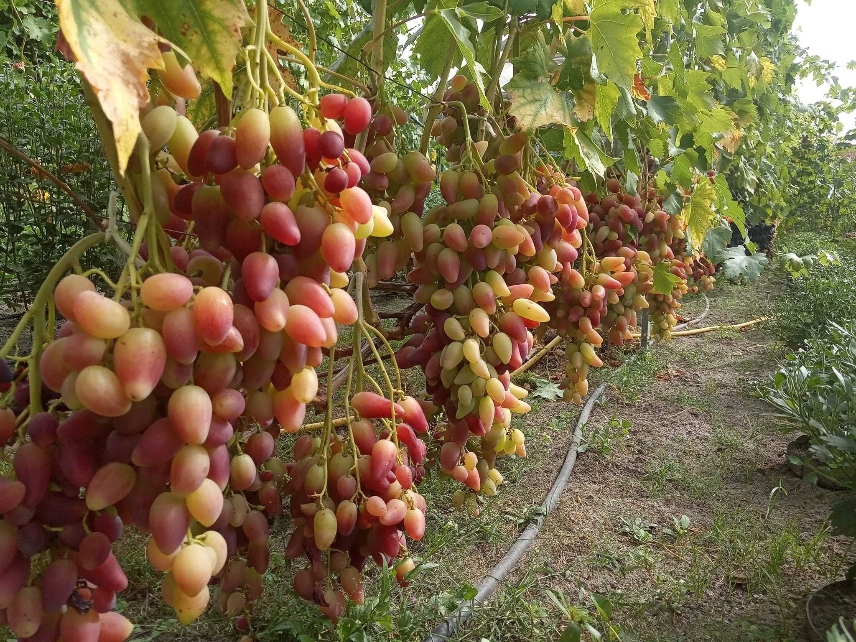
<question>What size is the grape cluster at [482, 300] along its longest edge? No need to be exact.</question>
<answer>Around 35 cm.</answer>
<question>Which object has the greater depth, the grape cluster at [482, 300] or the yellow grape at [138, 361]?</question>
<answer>The grape cluster.</answer>
